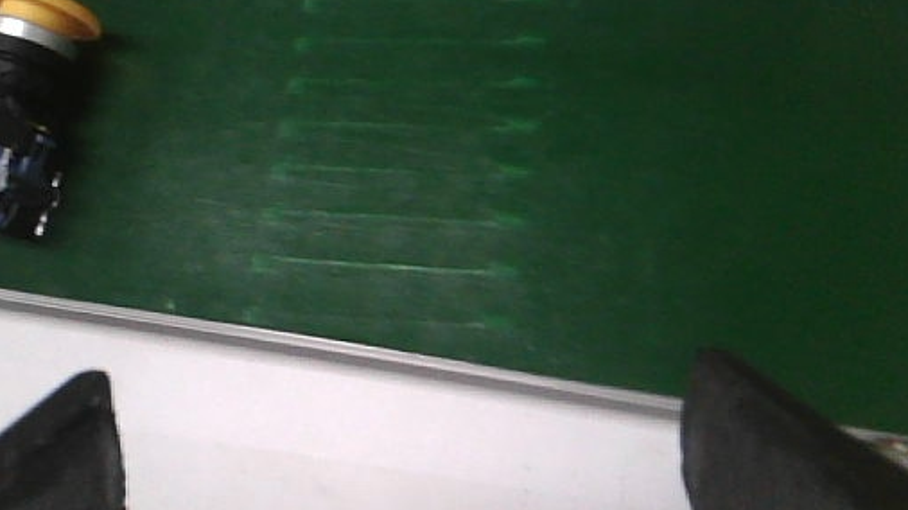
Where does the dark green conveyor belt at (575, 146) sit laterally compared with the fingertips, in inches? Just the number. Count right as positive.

2

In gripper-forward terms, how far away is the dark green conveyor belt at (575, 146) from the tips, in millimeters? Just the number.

152

